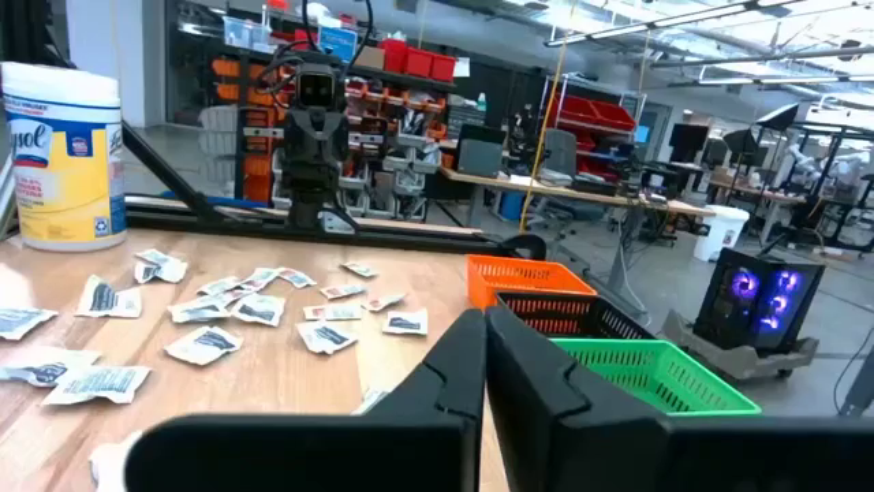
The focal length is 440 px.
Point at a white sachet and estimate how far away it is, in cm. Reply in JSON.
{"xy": [101, 301], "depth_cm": 44.3}
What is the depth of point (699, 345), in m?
2.233
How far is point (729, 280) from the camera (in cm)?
218.0
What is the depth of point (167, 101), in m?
5.175
